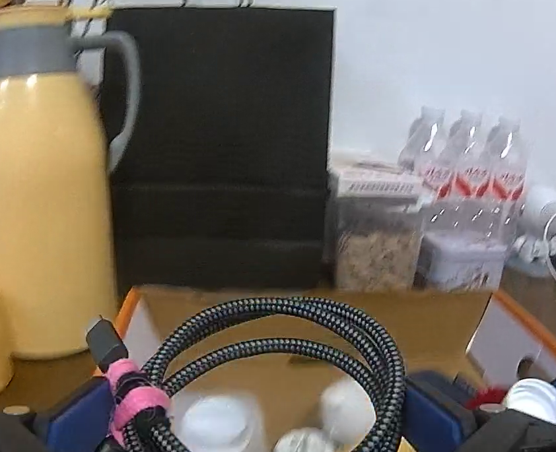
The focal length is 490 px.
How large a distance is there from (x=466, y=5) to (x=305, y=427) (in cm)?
60.1

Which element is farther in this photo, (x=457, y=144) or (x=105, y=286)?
(x=457, y=144)

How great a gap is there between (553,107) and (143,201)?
2.063ft

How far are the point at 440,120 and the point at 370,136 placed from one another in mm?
100

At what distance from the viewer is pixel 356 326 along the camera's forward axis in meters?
0.161

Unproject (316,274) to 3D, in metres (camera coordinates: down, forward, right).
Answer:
(0.056, 0.572, 0.045)

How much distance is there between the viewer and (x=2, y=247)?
0.372 m

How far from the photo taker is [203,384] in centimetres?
38.8

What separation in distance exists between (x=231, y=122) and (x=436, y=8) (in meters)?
0.350

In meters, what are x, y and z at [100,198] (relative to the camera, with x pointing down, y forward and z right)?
(-0.026, 0.424, -0.159)

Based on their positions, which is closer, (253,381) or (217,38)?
(253,381)

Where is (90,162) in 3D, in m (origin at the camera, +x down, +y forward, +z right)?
(-0.057, 0.402, -0.161)

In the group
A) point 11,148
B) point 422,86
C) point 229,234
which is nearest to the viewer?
point 11,148

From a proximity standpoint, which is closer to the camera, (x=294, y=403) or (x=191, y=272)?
(x=294, y=403)

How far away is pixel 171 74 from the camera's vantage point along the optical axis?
509 millimetres

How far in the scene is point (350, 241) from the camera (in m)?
0.564

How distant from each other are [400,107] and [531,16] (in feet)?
0.904

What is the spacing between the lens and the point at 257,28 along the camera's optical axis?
50.1 centimetres

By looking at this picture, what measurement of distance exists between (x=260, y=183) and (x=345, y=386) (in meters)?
0.284

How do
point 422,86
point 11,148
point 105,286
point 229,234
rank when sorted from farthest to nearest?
point 422,86, point 229,234, point 105,286, point 11,148

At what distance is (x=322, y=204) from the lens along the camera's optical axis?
0.551 meters

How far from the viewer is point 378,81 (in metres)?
0.643

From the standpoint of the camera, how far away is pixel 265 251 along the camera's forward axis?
0.560 meters
